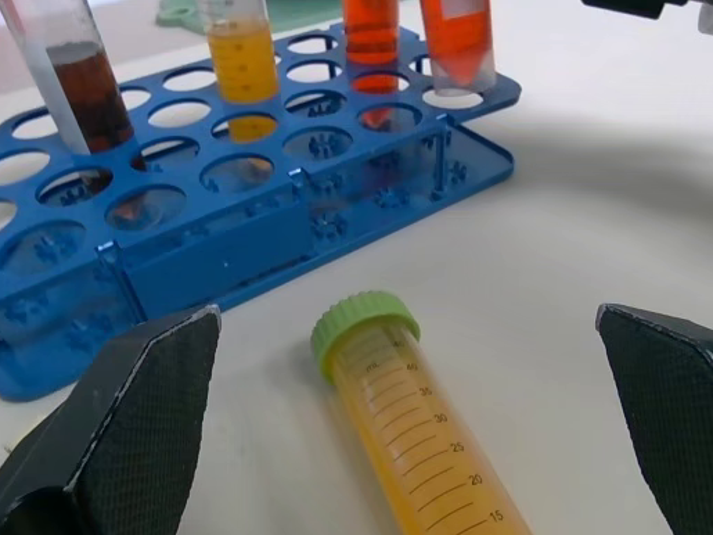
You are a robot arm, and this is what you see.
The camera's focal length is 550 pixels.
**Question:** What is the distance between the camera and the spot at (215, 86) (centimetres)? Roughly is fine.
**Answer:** 27 centimetres

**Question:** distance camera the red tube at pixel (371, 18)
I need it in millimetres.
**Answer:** 269 millimetres

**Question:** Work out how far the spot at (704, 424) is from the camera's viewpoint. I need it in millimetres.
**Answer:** 71 millimetres

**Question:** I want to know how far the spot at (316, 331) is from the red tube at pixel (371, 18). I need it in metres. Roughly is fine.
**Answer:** 0.17 metres

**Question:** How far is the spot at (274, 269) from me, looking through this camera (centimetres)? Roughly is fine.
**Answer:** 22 centimetres

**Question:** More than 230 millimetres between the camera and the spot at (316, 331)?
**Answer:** no

